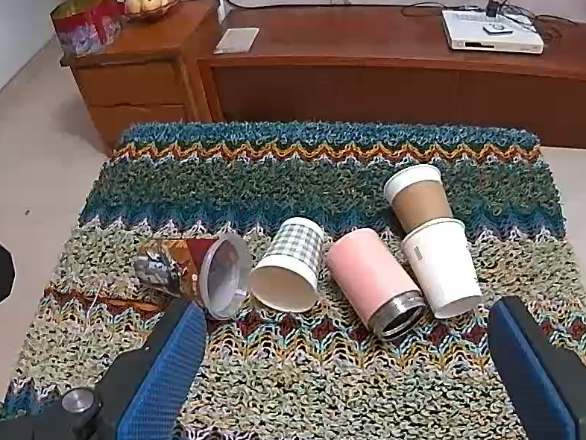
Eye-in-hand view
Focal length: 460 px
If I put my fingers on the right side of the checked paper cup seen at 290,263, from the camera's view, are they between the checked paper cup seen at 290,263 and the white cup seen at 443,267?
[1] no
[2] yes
2
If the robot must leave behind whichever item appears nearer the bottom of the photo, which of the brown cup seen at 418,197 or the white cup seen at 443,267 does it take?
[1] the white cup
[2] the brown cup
2
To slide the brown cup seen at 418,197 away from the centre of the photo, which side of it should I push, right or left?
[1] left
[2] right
1
